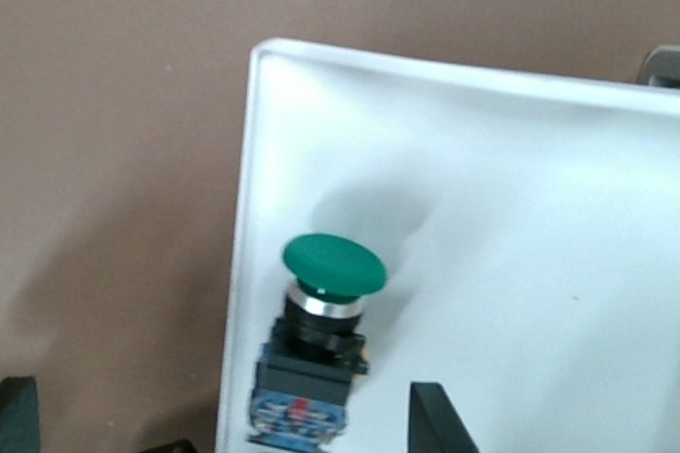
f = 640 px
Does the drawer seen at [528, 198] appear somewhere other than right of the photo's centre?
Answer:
no
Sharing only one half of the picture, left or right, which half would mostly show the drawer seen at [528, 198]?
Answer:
right
